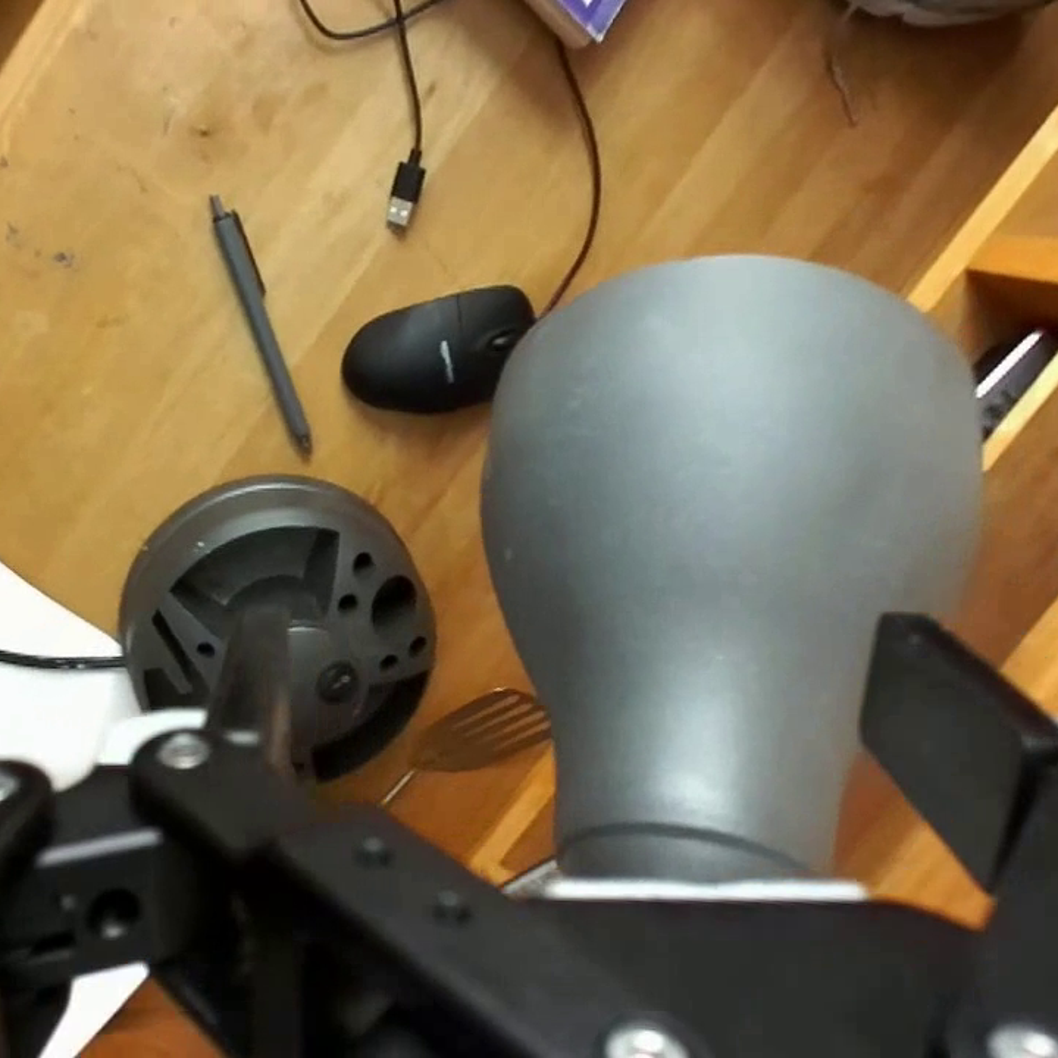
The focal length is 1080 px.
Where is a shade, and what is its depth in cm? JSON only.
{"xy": [732, 469], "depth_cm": 22.1}
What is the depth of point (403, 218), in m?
0.549
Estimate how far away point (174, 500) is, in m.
0.577
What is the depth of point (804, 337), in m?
0.230
